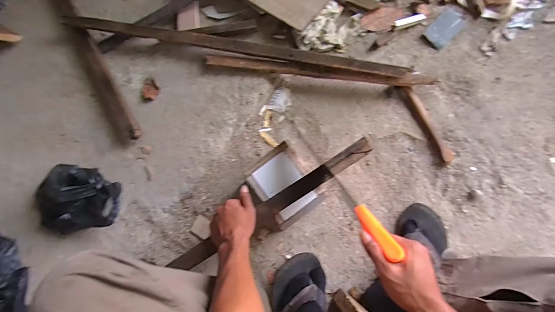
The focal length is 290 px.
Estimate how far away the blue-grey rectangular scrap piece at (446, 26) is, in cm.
81.6
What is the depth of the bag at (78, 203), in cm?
66.3
